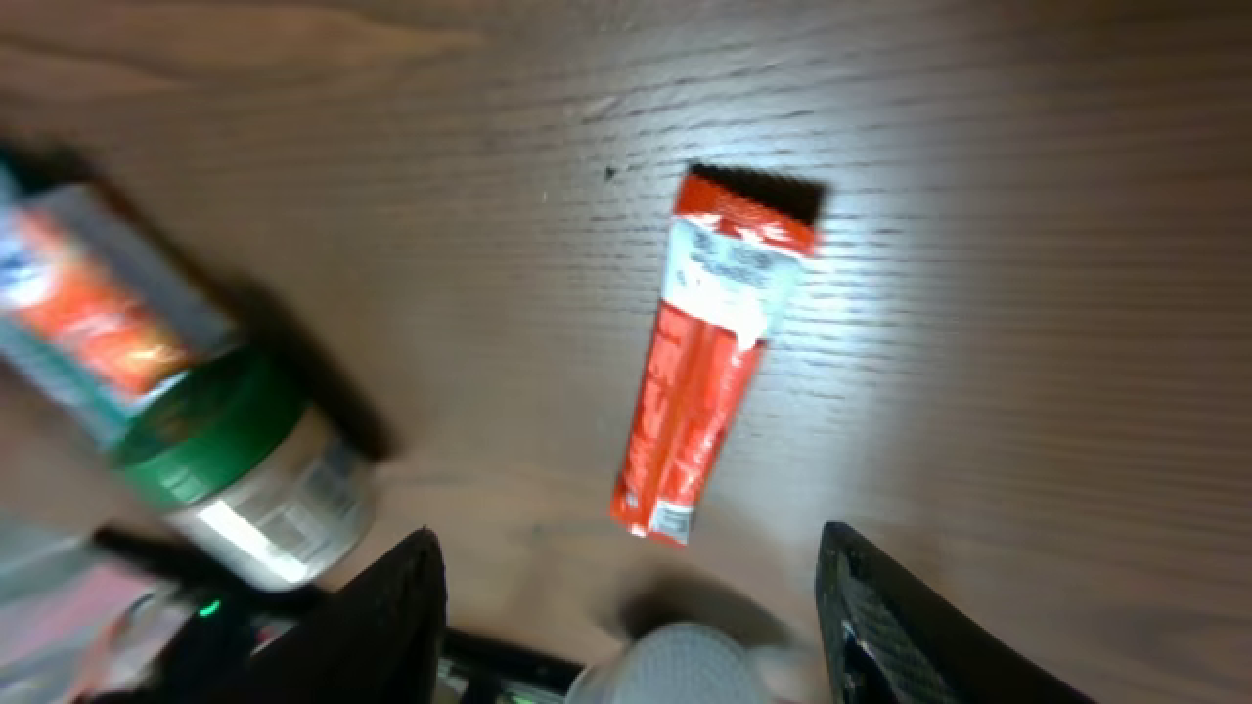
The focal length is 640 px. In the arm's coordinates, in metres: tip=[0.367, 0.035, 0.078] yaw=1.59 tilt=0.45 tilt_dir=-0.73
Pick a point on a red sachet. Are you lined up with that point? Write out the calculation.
Red sachet: pixel (713, 352)
Spot straight below the gripper: (729, 273)
Error right in the picture ≈ -0.001 m
Error up in the picture ≈ -0.025 m
Picture right, in the arm's axes = (cos(yaw), sin(yaw)) = (cos(1.59), sin(1.59)) = (-0.019, 1.000)
Picture up, in the arm's axes = (-sin(yaw), cos(yaw)) = (-1.000, -0.019)
Move = error right × picture right + error up × picture up = -0.001 × (-0.019, 1.000) + (-0.025) × (-1.000, -0.019) = (0.025, -0.001) m
Target = tip + move = (0.367, 0.035) + (0.025, -0.001) = (0.392, 0.034) m
Distance to move = √(0.025² + (-0.001)²) = 0.025 m
Lined up (within 0.02 m)? 0.025 ≥ 0.02, so no
